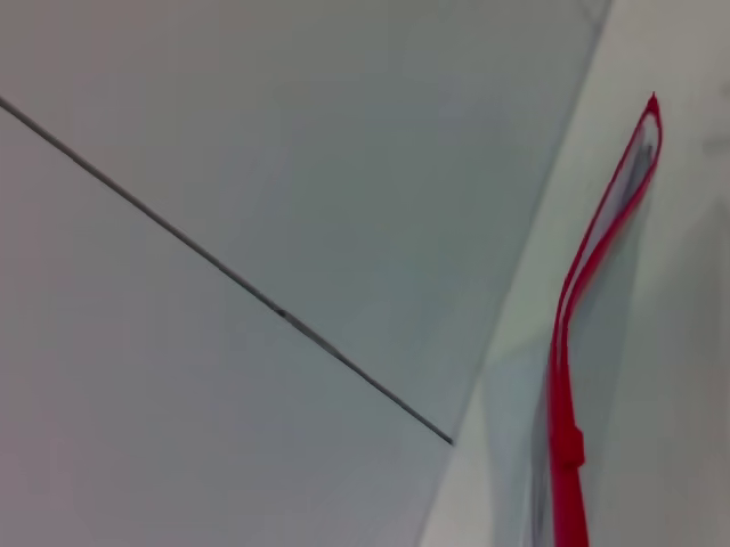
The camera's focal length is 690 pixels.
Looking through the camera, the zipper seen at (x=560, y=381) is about 47 centimeters away.
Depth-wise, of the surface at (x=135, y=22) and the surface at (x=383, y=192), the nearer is the surface at (x=135, y=22).
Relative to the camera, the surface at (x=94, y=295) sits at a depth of 31 centimeters.
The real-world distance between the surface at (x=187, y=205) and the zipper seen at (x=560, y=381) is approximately 28 centimeters.
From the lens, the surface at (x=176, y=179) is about 34 centimeters away.
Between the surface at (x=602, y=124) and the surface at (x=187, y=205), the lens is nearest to the surface at (x=187, y=205).
